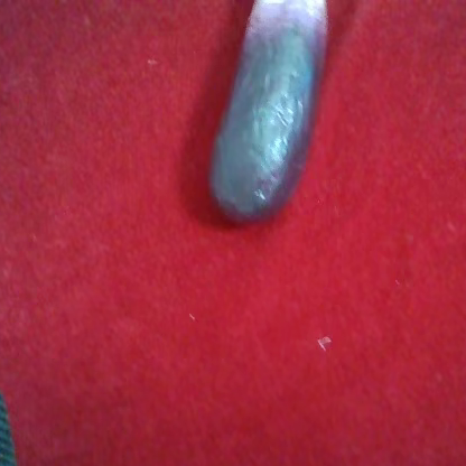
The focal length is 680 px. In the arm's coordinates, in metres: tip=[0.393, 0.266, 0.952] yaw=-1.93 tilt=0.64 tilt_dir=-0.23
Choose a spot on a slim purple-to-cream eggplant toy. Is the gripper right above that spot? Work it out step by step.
Slim purple-to-cream eggplant toy: at (266, 128)
Going straight down, the gripper lands at: (326, 424)
Gap right in the picture ≈ -0.019 m
Gap up in the picture ≈ 0.128 m
Picture right, in the arm's axes = (cos(yaw), sin(yaw)) = (cos(-1.93), sin(-1.93)) = (-0.352, -0.936)
Picture up, in the arm's axes = (-sin(yaw), cos(yaw)) = (0.936, -0.352)
Move = gap right · picture right + gap up · picture up = -0.019 · (-0.352, -0.936) + 0.128 · (0.936, -0.352) = (0.126, -0.027) m
New position = tip + move = (0.393, 0.266) + (0.126, -0.027) = (0.519, 0.239) m
Length of the move = √(0.126² + (-0.027)²) = 0.129 m
Lined up (within 0.02 m)? 0.129 ≥ 0.02, so no
